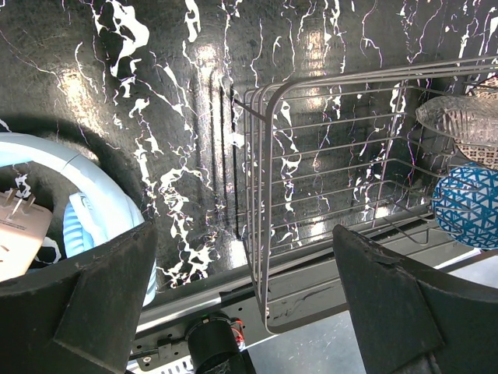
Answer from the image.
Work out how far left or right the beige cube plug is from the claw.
7.3 in left.

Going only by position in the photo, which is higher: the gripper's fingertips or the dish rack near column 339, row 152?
The dish rack near column 339, row 152.

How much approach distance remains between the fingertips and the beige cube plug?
2.3 in.

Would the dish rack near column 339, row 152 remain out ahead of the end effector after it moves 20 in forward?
Nope.

